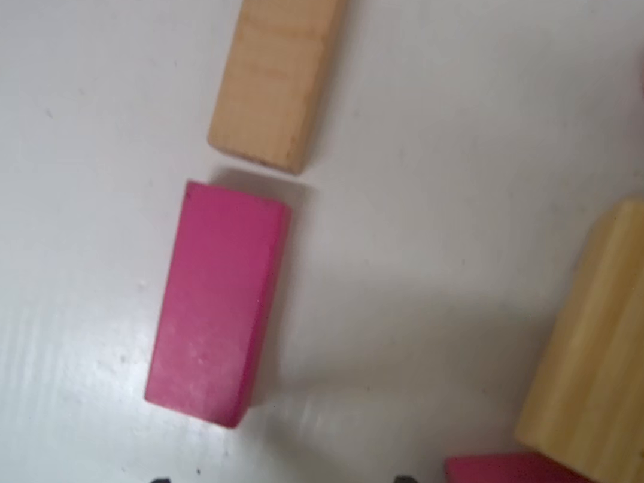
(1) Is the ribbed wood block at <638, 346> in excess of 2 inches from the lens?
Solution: Yes.
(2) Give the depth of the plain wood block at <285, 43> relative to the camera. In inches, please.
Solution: 4.4 inches.
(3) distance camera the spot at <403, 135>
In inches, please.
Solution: 5.0 inches.
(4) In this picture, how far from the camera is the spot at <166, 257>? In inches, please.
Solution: 4.9 inches.
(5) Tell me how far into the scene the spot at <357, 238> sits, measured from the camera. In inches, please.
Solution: 4.9 inches.
